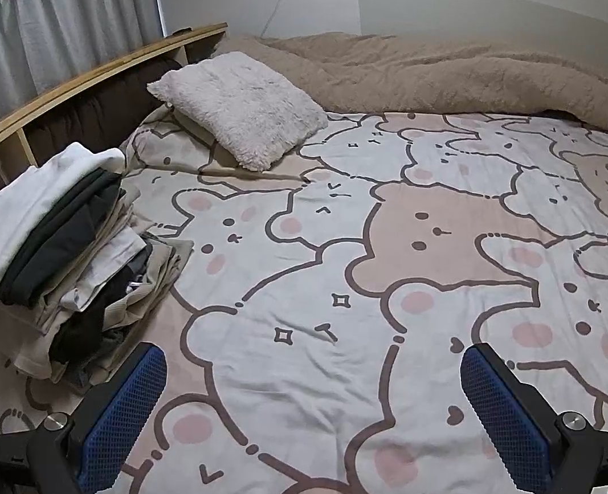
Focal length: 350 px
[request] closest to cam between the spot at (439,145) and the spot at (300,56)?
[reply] It looks like the spot at (439,145) is nearer.
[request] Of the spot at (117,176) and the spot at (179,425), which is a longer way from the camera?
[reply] The spot at (117,176) sits farther back.
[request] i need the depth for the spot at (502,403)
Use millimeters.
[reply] Approximately 78 mm.
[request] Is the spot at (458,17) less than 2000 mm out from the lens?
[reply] Yes
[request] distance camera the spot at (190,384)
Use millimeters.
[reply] About 404 mm from the camera.
